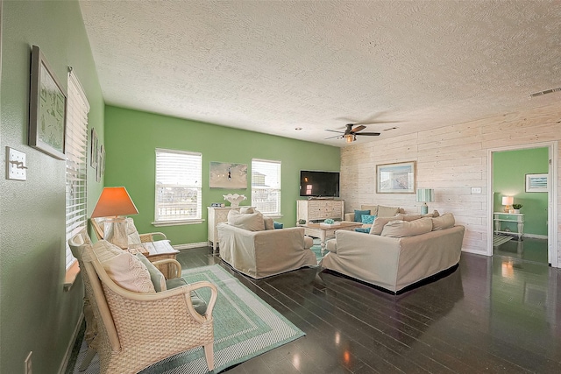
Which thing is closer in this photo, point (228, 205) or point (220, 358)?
point (220, 358)

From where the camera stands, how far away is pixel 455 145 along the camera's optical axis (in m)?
5.50

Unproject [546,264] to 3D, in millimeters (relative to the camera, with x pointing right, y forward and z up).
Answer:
(4710, 4363, -1366)

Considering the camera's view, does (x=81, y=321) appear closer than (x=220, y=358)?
No

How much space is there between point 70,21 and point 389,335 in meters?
3.69

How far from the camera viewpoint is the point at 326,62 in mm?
2926

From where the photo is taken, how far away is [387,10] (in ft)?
6.86

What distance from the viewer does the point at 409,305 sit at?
281 centimetres

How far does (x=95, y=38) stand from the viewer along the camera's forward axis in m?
2.54

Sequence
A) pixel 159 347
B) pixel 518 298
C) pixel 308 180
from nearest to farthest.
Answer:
pixel 159 347
pixel 518 298
pixel 308 180

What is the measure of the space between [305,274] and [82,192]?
3022mm

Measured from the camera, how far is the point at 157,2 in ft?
6.66

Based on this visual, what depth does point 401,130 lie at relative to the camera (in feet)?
19.9

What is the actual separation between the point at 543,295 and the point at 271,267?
11.3 ft

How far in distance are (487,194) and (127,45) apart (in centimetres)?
652

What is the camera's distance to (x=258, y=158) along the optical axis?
254 inches

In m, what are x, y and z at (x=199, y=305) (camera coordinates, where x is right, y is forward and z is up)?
(-0.60, 1.82, -0.87)

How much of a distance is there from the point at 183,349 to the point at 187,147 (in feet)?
14.6

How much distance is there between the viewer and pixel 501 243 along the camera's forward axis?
618cm

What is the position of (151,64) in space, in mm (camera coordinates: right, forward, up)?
(-1590, 3031, 1509)

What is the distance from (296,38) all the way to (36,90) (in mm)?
2119

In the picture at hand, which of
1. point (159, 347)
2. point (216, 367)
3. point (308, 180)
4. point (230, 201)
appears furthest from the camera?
point (308, 180)

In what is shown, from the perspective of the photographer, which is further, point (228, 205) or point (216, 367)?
point (228, 205)
